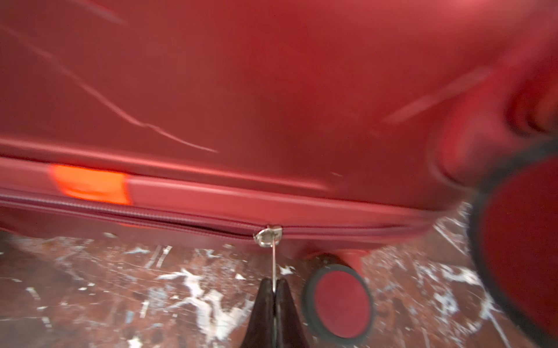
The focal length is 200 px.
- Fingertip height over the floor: 12.1cm
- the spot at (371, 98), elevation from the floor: 19.8cm
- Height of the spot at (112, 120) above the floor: 17.7cm
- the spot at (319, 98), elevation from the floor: 19.5cm
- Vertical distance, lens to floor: 22.7cm
